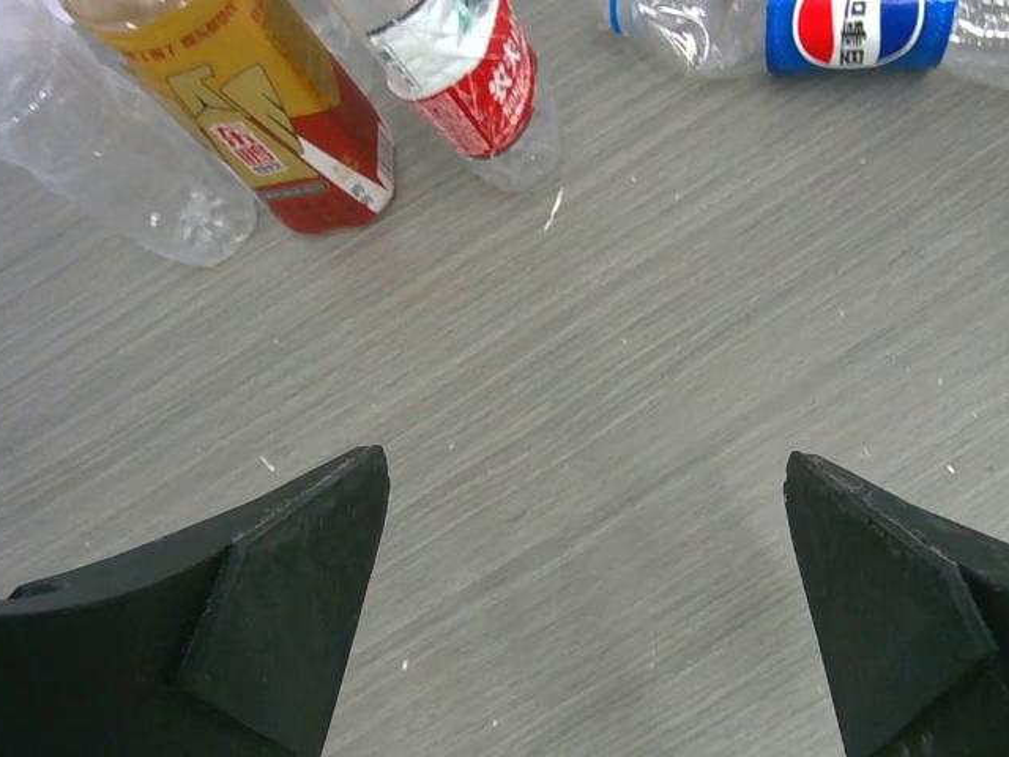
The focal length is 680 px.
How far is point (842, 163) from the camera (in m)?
0.320
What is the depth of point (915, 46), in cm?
29.1
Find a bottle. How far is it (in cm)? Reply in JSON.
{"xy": [27, 95], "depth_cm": 25.6}
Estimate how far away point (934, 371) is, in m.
0.283
